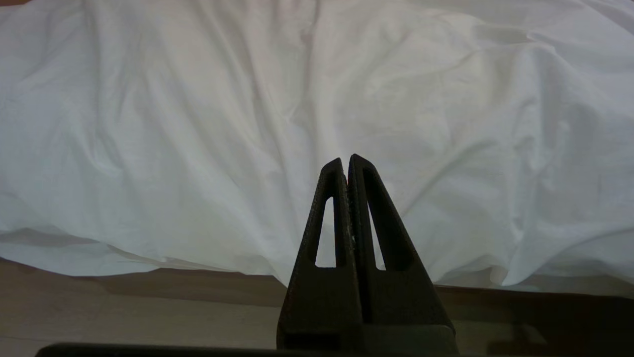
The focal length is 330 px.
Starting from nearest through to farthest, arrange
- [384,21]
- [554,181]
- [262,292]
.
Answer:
[554,181], [384,21], [262,292]

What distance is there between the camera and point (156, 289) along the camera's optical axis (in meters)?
0.854

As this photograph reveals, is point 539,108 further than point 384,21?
No

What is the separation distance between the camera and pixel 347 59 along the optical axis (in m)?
0.418

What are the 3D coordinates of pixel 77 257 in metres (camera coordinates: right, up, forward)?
(-0.427, -0.141, 0.579)

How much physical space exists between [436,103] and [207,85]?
27.4 centimetres

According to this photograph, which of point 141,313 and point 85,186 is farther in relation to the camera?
point 141,313

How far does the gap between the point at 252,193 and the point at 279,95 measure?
0.125m

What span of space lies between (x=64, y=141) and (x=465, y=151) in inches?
18.67

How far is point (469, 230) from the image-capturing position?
345mm

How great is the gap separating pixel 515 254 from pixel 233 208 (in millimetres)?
314

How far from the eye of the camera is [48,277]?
0.930 metres

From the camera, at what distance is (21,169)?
40.8cm

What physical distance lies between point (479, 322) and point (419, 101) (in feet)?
2.187

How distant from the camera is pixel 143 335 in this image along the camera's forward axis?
798 millimetres

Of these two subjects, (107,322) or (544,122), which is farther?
(107,322)

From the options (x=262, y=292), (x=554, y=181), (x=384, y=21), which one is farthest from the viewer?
(x=262, y=292)

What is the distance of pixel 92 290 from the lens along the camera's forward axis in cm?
89.3

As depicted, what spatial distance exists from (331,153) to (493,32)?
0.322 m

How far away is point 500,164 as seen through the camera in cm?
33.2

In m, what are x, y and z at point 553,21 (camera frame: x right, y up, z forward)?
(0.327, 0.217, 0.452)

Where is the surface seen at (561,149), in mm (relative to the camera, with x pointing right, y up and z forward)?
(259, 30, 344)

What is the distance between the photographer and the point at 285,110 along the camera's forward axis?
0.392 meters
